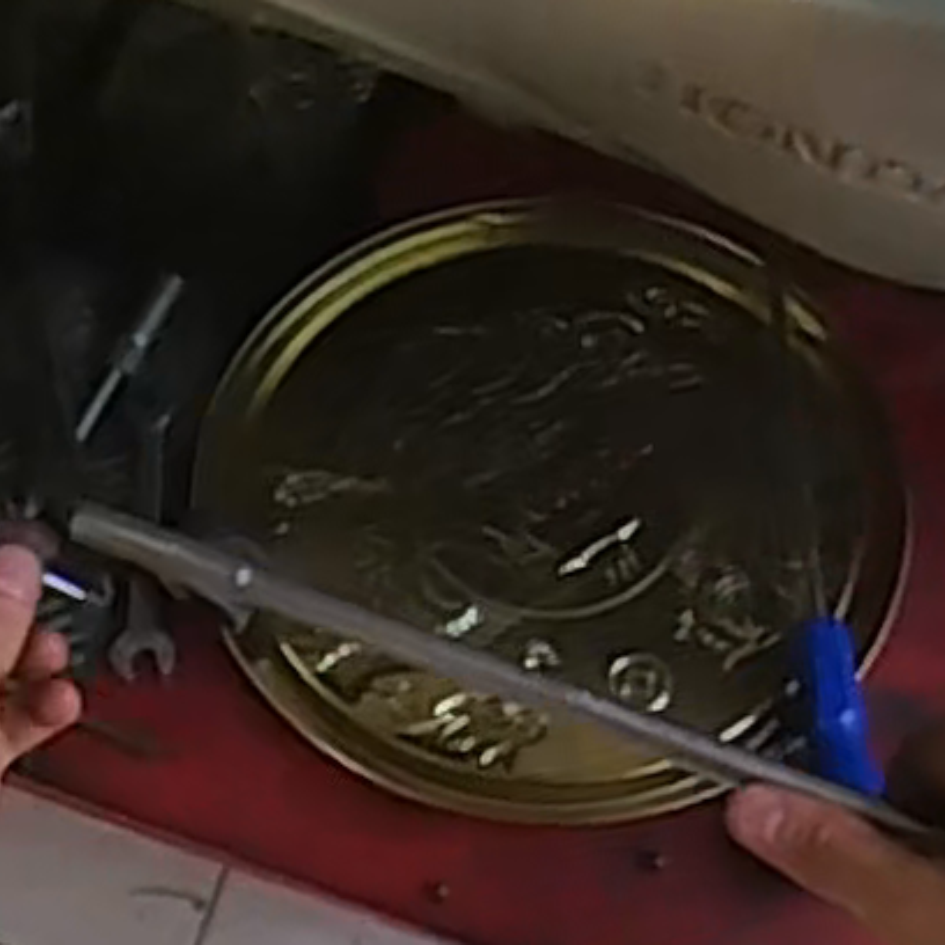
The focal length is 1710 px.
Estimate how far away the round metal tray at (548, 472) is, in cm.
65.3
